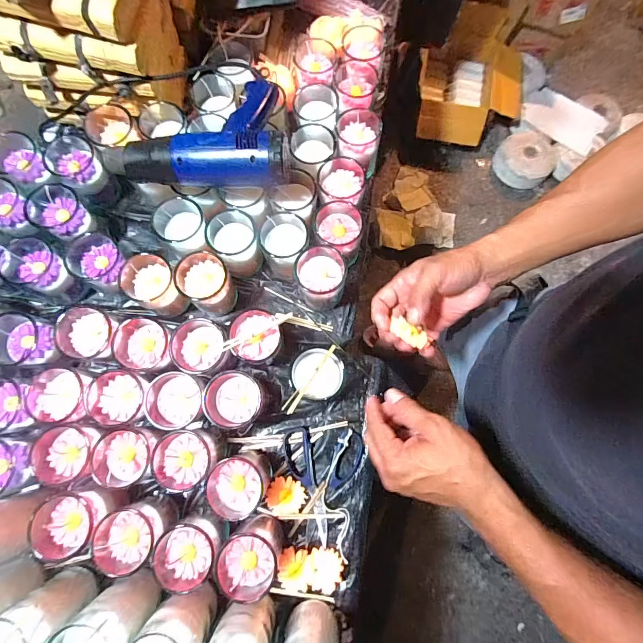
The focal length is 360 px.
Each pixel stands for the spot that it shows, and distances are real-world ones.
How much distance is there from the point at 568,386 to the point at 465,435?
9.9cm

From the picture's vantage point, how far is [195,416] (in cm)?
47.6

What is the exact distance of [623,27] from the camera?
1.635 meters

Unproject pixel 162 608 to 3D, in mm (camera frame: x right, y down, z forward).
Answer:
(-181, 327, 409)

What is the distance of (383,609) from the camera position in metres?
1.146

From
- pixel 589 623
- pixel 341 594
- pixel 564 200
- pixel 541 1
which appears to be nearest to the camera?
pixel 589 623

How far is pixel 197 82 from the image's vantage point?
1.853 ft

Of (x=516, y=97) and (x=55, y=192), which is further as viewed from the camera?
(x=516, y=97)

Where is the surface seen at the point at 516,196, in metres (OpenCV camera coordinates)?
(0.771, -0.495, 1.417)

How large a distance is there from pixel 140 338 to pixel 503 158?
4.857 ft

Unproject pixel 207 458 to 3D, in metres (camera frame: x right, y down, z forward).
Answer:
(-0.146, 0.174, 0.457)

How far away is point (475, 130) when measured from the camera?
4.508 ft

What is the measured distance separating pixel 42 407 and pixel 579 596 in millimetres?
598

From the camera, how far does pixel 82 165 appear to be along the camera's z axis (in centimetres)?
55.0

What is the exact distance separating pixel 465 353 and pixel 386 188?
3.333ft

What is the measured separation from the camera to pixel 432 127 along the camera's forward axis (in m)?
1.353

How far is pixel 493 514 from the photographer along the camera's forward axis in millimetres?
302

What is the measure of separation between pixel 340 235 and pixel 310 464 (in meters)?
0.336

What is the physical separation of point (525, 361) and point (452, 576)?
43.59 inches

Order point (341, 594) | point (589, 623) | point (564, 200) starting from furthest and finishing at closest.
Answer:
point (341, 594), point (564, 200), point (589, 623)

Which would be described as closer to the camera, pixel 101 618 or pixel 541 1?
pixel 101 618

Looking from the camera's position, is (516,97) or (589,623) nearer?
(589,623)

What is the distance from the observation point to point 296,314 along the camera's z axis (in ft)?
1.877
